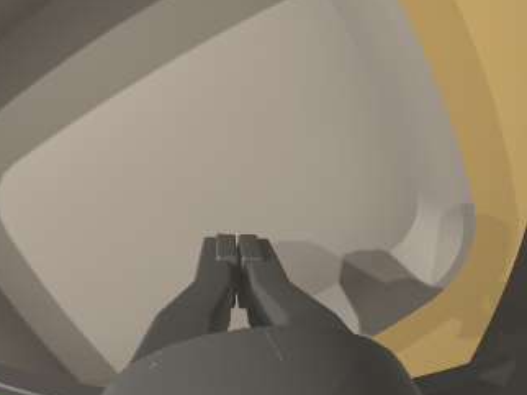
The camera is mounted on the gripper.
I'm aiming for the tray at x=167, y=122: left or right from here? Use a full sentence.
From the hand's current position, the tray is to the left.
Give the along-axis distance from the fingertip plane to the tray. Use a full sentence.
Along where the gripper points, the separation between its tips and the tray is 36 millimetres.
